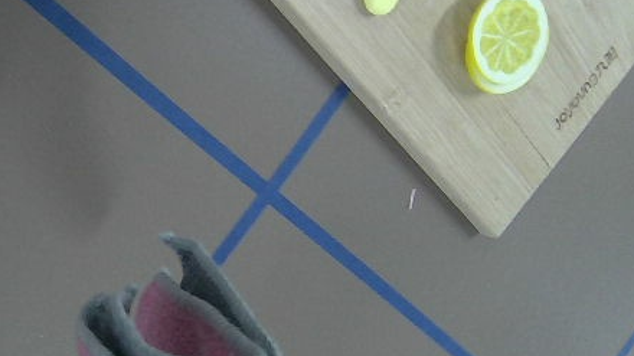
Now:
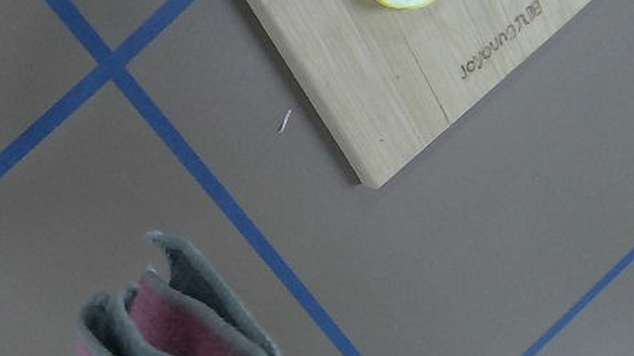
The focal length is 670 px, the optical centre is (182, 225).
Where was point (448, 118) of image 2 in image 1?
[549, 165]
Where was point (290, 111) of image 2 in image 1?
[415, 191]
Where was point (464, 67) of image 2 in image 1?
[558, 119]
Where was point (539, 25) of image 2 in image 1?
[616, 66]
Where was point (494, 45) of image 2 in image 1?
[581, 94]
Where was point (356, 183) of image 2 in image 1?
[476, 235]
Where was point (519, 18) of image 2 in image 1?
[599, 65]
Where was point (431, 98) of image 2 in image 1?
[534, 153]
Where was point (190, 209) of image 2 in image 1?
[344, 292]
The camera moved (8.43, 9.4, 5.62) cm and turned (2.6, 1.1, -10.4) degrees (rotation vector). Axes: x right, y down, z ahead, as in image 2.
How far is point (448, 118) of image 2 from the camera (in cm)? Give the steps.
Same point in image 1: (549, 165)
Lens distortion: small
Corrected for the turn = (549, 165) rotated by (-2.6, -1.1, 10.4) degrees = (534, 261)
Shift in y = 261 − 118 = 143 px
Pixels from centre = 261 − 225 = 36 px
Depth = (focal length × move down − pixels from centre × move ahead) / shift = (670 × 9.4 − 36 × 5.62) / 143 = (6298 − 202.32) / 143 = 6095.68 / 143 = 42.6 cm
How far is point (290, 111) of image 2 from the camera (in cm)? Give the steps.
Same point in image 1: (415, 191)
Lens distortion: small
Corrected for the turn = (415, 191) rotated by (-2.6, -1.1, 10.4) degrees = (400, 263)
Shift in y = 263 − 111 = 152 px
Pixels from centre = 263 − 225 = 38 px
Depth = (focal length × move down − pixels from centre × move ahead) / shift = (670 × 9.4 − 38 × 5.62) / 152 = (6298 − 213.56) / 152 = 6084.44 / 152 = 40.0 cm
